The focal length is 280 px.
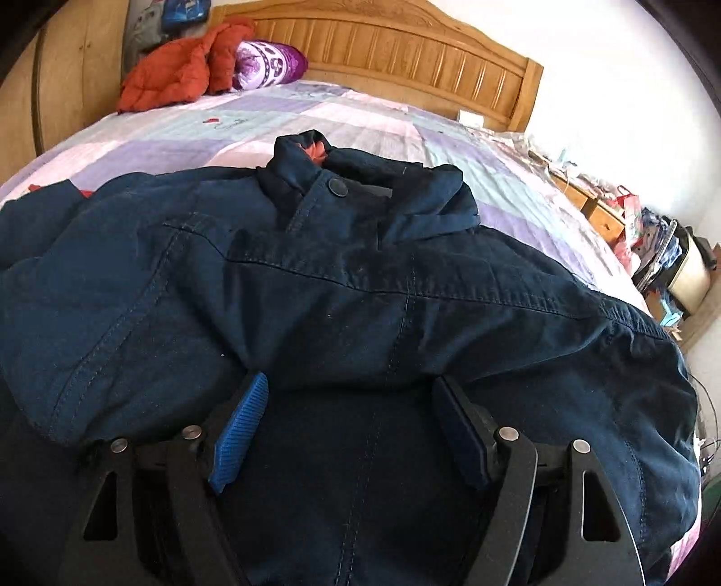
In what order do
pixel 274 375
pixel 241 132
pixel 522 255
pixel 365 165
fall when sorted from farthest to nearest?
pixel 241 132
pixel 365 165
pixel 522 255
pixel 274 375

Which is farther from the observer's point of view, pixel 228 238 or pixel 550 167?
pixel 550 167

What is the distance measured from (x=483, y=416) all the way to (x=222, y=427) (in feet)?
0.274

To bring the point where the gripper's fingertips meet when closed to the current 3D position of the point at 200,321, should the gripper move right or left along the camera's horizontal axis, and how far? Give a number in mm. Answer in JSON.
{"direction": "left", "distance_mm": 70}

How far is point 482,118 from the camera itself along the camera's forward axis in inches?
48.20

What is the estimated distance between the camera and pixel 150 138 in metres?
0.408

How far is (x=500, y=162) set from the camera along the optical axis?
746 mm

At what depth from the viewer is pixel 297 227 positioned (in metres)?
0.178

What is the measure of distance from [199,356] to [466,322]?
0.403 ft

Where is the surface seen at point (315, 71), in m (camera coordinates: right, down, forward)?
(-0.213, -1.349, 1.212)

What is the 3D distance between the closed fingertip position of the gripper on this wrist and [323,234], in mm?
98

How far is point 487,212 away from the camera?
1.190ft

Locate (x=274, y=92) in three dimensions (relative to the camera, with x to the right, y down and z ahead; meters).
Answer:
(-0.332, -0.898, 0.910)

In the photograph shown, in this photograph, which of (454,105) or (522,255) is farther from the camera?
(454,105)

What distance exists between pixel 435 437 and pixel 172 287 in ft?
0.452

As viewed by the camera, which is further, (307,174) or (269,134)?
(269,134)

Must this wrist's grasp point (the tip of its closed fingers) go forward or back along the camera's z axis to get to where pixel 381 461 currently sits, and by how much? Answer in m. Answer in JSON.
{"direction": "back", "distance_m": 0.037}

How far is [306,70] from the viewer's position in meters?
1.208

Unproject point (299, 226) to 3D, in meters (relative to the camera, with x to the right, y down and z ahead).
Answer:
(-0.035, -0.051, 0.179)

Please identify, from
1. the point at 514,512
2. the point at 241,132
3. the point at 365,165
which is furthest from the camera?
the point at 241,132

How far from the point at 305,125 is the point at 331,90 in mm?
889

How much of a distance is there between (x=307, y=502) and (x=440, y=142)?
0.842m

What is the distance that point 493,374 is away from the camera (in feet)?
0.417

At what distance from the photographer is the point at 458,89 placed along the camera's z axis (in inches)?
45.60

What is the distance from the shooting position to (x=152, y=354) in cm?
9.7

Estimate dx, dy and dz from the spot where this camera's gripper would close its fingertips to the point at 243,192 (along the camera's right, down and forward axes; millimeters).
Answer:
(-88, -124, 70)

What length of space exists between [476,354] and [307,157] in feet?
0.688
